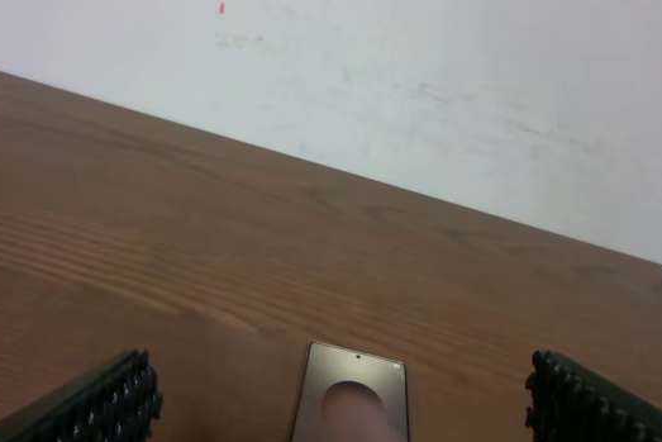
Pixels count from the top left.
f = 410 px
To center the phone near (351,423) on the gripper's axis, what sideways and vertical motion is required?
Right 0.1 centimetres, down 16.4 centimetres.

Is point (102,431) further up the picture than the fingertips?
No.

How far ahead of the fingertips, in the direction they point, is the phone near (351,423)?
11.7 centimetres.

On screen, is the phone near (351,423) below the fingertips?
Yes.

